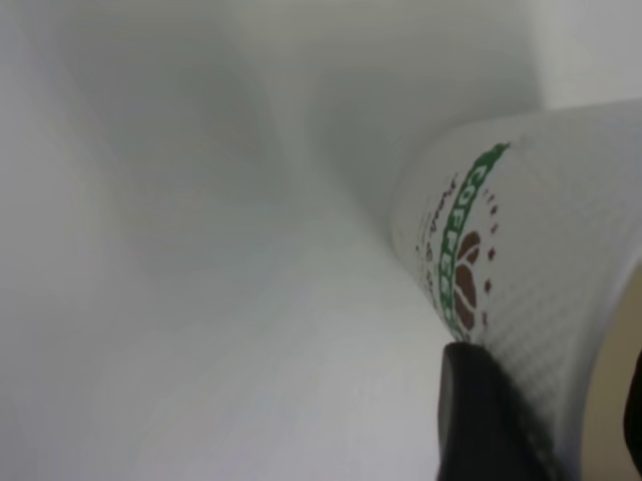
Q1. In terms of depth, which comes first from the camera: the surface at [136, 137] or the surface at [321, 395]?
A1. surface at [136, 137]

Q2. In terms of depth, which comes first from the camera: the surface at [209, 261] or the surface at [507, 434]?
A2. surface at [507, 434]

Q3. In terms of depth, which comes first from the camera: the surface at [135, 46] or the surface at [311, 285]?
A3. surface at [135, 46]

